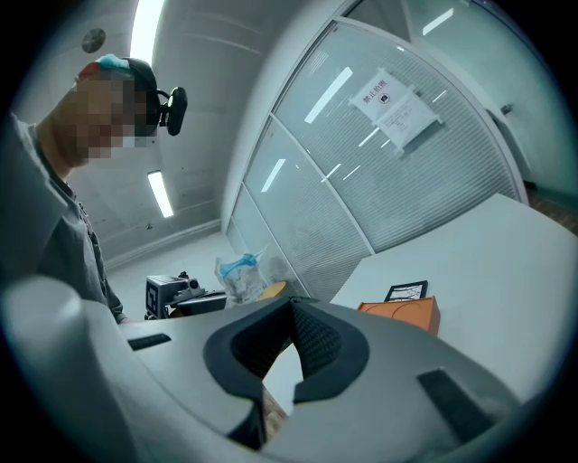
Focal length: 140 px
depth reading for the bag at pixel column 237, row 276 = 0.16 meters
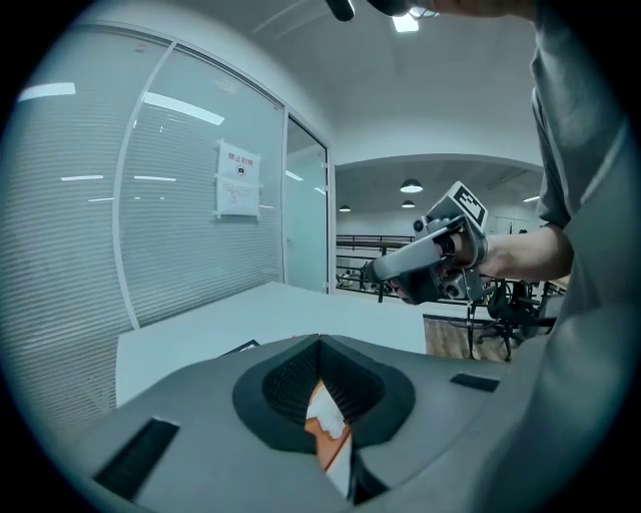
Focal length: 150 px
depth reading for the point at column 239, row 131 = 0.78 meters
